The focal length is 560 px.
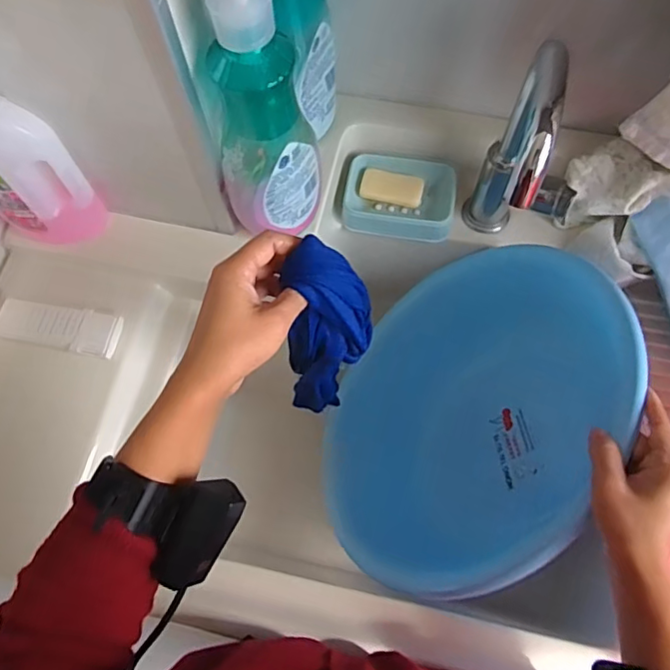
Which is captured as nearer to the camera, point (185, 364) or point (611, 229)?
point (185, 364)

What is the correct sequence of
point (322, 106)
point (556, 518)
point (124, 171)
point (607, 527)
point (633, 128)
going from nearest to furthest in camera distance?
point (607, 527) < point (633, 128) < point (556, 518) < point (322, 106) < point (124, 171)

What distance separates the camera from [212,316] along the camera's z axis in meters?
0.370

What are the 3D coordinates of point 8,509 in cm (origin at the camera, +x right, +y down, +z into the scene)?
(-36.3, 19.4, 62.2)

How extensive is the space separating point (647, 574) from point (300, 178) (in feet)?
1.369

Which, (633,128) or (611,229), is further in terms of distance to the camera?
(611,229)

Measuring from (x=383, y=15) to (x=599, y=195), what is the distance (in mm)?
446

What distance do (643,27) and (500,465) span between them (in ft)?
1.911

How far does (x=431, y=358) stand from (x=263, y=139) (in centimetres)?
37.1

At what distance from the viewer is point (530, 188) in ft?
1.393

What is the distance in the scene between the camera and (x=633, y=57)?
733 mm

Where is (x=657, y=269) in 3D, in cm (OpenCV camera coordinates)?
(33.5, -6.9, 58.8)

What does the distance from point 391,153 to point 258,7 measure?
0.313 m

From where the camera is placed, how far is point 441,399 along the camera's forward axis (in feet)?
2.334

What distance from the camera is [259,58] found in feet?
1.340

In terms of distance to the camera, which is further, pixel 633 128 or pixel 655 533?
pixel 633 128

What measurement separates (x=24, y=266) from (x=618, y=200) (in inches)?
25.51

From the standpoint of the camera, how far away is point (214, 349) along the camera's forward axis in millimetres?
363

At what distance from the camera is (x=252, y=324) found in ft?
1.208

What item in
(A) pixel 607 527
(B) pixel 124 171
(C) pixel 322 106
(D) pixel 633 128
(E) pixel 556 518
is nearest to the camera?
(A) pixel 607 527

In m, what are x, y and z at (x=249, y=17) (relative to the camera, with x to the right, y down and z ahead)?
(-0.059, -0.216, 0.381)

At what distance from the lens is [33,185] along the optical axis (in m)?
0.514

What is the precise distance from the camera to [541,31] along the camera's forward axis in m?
0.782
